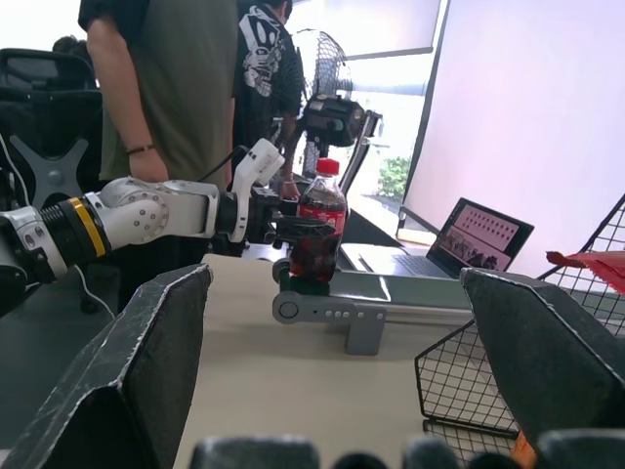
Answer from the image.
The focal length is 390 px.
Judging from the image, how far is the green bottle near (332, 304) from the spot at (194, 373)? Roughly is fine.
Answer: not in frame
Does the photo show a small red-labelled plastic bottle? Reply YES or NO.
Answer: YES
